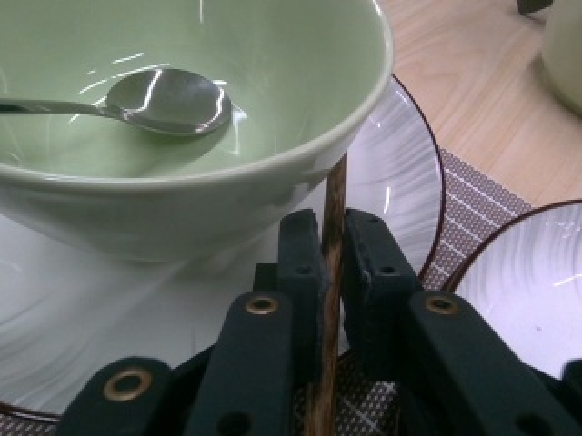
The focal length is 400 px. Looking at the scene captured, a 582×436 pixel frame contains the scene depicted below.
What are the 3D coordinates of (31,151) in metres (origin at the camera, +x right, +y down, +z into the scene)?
(-0.095, -0.024, 0.142)

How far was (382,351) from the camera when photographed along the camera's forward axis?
0.255 feet

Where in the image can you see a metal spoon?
(164, 99)

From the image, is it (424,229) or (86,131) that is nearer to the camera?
(424,229)

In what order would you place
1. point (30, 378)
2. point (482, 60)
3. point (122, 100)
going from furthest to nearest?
1. point (482, 60)
2. point (122, 100)
3. point (30, 378)

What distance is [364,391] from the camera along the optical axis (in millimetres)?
109

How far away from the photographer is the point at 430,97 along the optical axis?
0.713 ft

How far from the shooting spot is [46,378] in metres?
0.111

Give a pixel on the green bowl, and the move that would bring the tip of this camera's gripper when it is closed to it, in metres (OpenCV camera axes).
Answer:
(179, 182), offset (-0.029, -0.012, -0.047)

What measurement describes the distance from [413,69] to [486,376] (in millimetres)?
214

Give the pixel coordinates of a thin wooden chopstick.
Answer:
[333, 218]

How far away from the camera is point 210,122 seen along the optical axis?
0.163 meters

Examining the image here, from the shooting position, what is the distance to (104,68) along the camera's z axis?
0.501ft

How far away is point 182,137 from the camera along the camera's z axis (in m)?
0.166

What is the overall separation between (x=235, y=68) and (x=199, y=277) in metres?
0.087

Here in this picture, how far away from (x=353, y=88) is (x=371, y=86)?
16 mm

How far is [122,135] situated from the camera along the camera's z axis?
16.4cm

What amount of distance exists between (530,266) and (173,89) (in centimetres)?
14.7

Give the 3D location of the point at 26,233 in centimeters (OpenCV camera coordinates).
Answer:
(-9.0, 0.5, 13.3)

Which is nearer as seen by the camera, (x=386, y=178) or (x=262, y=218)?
(x=262, y=218)
